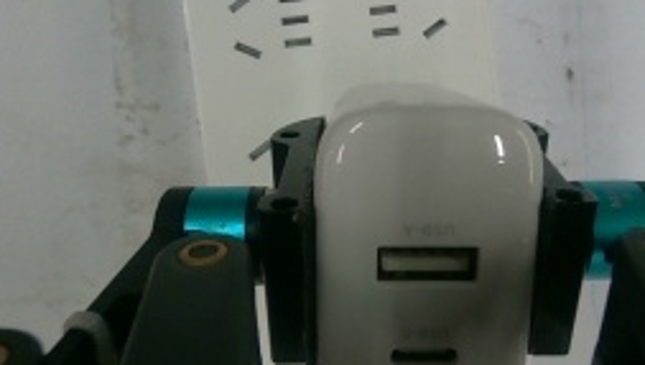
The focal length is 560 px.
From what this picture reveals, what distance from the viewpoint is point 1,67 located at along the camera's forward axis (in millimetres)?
187

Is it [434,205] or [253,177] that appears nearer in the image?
[434,205]

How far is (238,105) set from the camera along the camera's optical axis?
0.16 metres

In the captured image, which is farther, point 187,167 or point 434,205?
point 187,167

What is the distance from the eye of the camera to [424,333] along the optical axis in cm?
8.9

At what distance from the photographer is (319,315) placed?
9.2 cm

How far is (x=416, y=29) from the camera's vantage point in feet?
0.52

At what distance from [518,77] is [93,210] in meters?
0.15

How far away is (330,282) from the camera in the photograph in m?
0.09

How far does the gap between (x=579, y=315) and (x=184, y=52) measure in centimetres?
16.2

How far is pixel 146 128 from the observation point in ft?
0.61

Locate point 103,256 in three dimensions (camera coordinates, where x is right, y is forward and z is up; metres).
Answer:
(-0.072, 0.187, -0.024)

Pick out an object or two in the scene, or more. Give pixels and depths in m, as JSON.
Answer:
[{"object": "strip", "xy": [330, 3], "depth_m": 0.158}, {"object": "white charger", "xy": [421, 282], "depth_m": 0.087}]

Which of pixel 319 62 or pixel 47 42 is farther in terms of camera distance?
pixel 47 42

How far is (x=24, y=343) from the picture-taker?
62mm

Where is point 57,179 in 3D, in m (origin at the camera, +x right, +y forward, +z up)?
(-0.086, 0.187, 0.001)

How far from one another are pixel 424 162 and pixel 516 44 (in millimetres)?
125
